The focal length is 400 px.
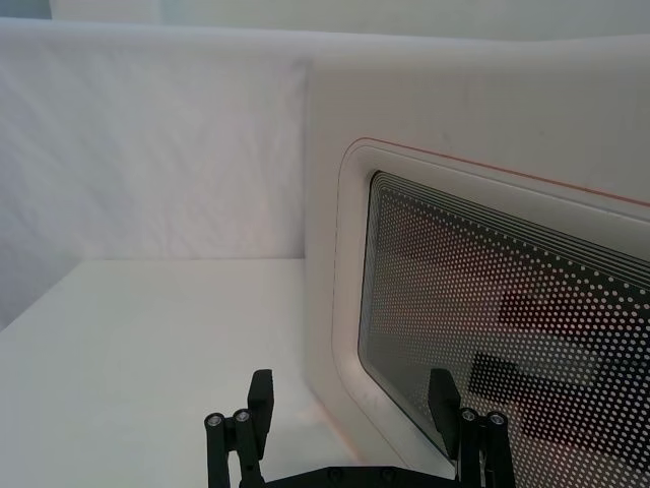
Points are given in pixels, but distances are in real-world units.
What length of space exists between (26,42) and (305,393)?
486 millimetres

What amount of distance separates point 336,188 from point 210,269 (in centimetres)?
35.0

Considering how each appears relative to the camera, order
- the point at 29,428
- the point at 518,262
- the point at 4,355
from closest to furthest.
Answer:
the point at 518,262 < the point at 29,428 < the point at 4,355

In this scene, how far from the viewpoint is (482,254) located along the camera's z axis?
0.162 meters

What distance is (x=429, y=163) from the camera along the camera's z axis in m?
0.167

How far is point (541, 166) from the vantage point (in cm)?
12.3

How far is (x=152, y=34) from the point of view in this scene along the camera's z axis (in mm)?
456

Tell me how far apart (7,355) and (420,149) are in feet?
1.370

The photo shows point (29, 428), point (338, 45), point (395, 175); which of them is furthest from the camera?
point (338, 45)

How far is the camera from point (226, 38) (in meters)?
0.464

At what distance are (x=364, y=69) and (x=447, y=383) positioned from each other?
152 millimetres

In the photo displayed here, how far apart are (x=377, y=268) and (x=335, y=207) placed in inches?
1.80

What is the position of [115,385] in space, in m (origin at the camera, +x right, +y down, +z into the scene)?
(-0.187, 0.124, 0.350)

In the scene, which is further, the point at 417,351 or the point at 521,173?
the point at 417,351

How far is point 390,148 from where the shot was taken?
18.9 centimetres

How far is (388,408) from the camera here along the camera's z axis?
24.7cm

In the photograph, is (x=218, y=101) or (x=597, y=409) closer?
(x=597, y=409)

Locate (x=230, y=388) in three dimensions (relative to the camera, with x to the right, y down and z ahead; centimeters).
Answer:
(-8.8, 12.9, 35.8)

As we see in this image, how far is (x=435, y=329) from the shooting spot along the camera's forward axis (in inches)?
7.75

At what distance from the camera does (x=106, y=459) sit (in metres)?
0.290

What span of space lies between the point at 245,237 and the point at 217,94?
192 millimetres

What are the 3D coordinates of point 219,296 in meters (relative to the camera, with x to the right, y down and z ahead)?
(-0.131, 0.063, 0.486)

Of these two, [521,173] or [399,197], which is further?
[399,197]
